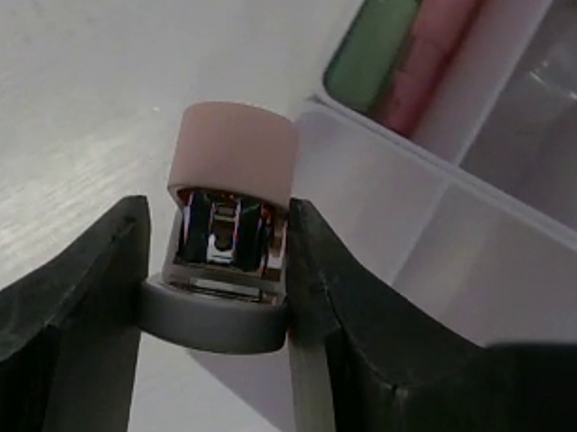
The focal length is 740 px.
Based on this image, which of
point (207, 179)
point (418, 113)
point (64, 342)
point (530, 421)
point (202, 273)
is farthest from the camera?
point (418, 113)

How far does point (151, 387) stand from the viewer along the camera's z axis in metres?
0.07

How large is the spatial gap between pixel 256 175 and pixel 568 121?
167mm

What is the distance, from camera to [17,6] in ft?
0.97

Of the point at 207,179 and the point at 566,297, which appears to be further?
the point at 566,297

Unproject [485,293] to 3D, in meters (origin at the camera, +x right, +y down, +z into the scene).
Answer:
(0.059, 0.023, 0.229)

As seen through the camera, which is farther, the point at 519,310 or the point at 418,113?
the point at 418,113

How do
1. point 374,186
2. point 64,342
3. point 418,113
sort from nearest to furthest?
point 64,342
point 374,186
point 418,113

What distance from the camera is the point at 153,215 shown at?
31.1 centimetres

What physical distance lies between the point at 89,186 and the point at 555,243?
0.614 feet

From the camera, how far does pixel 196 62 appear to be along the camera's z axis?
30.0cm

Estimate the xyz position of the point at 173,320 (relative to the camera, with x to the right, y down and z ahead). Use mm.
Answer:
(-14, 12, 88)

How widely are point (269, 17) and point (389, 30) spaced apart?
0.05 meters

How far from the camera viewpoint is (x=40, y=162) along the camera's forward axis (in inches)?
12.02

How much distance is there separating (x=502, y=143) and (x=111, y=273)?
0.20 metres

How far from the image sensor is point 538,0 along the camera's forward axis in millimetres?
215

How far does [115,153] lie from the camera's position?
30.5 centimetres

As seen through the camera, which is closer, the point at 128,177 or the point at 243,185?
the point at 243,185

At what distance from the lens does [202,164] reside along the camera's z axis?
138 millimetres

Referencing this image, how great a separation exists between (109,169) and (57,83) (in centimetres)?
4.2

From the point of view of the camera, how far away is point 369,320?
87 mm

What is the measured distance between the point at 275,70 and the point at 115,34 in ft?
0.22

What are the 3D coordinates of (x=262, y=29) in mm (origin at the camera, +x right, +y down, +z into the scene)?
(-11, -77, 298)
